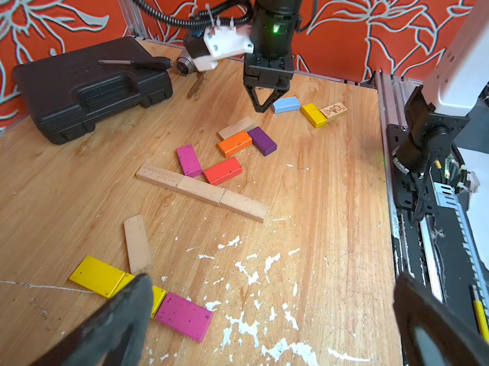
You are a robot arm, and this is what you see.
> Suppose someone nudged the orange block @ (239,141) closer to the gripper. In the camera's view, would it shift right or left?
right
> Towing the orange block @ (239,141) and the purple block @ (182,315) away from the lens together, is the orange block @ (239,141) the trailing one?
no
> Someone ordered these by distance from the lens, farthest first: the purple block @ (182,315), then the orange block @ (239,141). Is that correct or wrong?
wrong
